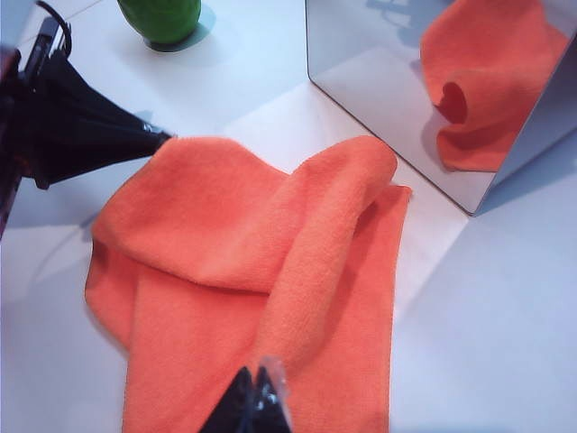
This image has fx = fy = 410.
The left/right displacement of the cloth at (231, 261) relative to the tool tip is 3.5 cm to the left.
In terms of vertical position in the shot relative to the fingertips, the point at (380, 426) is further down.
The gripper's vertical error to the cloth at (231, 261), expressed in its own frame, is 8.4 cm down.
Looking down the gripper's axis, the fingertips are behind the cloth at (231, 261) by 15.0 cm.
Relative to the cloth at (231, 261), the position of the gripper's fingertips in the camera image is lower.
